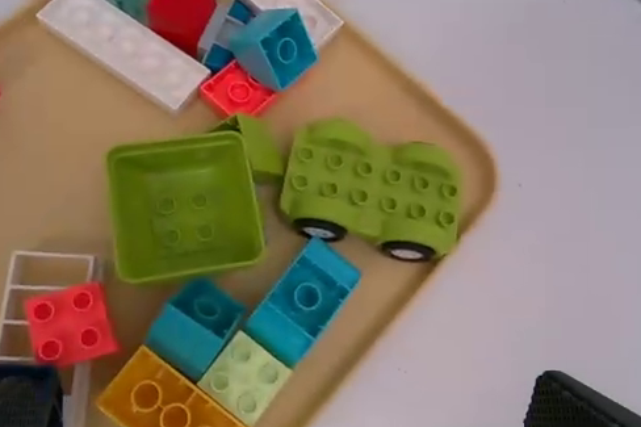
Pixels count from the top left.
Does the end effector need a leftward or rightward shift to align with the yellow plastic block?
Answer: left
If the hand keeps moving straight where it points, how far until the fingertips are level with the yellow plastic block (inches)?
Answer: 3.9 inches
